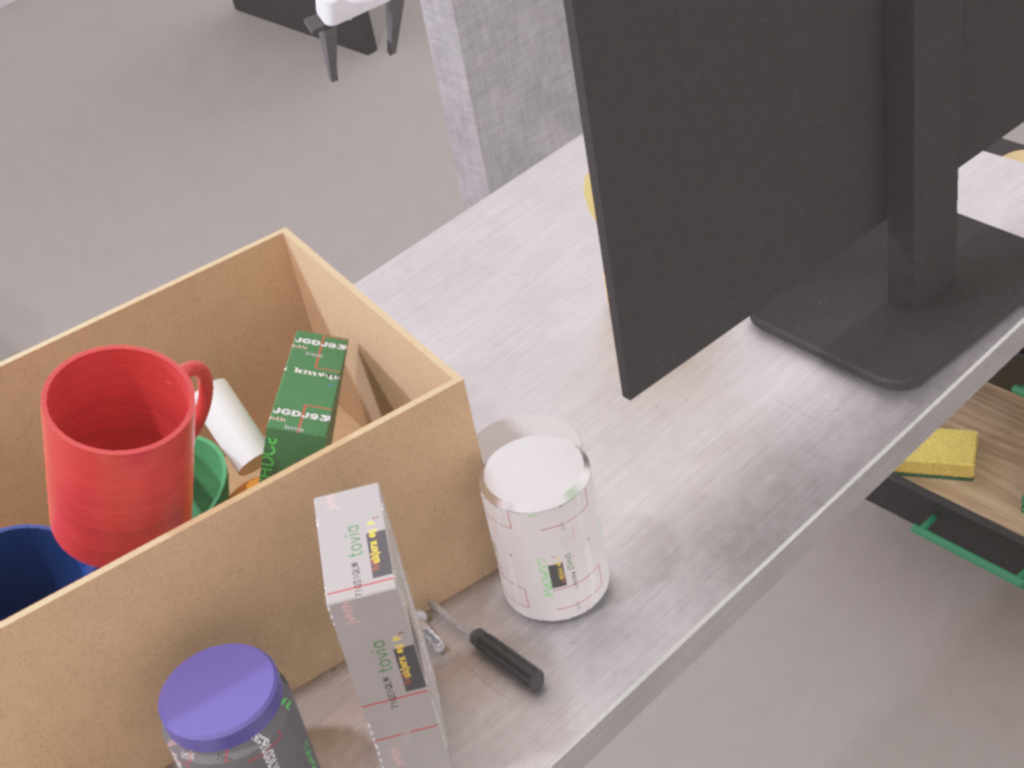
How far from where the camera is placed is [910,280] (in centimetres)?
119.9

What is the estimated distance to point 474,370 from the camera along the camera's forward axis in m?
1.26

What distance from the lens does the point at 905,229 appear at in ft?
3.85

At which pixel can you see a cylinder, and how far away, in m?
(234, 429), 1.085 m

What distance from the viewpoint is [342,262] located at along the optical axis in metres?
2.95

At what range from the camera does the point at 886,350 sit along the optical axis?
1183 mm

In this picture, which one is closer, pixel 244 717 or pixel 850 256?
pixel 244 717

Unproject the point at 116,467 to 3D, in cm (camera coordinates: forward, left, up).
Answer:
(88.7, 23.1, -4.9)

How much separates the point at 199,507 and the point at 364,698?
0.939ft

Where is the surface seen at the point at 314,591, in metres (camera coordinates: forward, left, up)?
(0.991, 0.129, -0.136)

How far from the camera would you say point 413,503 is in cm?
100.5

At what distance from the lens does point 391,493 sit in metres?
0.99

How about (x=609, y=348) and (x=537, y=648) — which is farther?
(x=609, y=348)

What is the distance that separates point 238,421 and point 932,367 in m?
0.53

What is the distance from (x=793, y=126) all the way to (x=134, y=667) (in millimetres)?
571

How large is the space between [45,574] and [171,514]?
0.391 ft

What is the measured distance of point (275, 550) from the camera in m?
0.96

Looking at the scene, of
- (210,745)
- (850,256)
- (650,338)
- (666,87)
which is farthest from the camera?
(850,256)

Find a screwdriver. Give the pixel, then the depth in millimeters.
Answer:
[497, 650], 1003 millimeters
